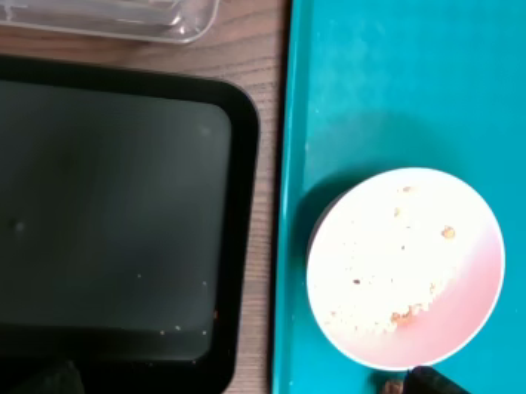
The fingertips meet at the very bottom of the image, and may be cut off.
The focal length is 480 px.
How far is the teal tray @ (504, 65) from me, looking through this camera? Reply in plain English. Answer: About 317 mm from the camera.
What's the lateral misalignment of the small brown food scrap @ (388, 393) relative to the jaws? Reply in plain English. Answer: Just about 97 mm to the right.
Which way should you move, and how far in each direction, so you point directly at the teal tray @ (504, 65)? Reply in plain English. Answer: About 172 mm to the right and 21 mm up.
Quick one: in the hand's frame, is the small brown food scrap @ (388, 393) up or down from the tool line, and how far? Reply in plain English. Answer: For the arm to point straight at the small brown food scrap @ (388, 393), its up/down shift in the end effector's frame is 176 mm down.
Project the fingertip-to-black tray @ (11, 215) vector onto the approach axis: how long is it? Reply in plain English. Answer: Looks like 184 mm.
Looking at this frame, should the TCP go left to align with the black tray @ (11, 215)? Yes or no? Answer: yes
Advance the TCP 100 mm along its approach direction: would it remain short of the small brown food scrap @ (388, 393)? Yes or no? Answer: yes
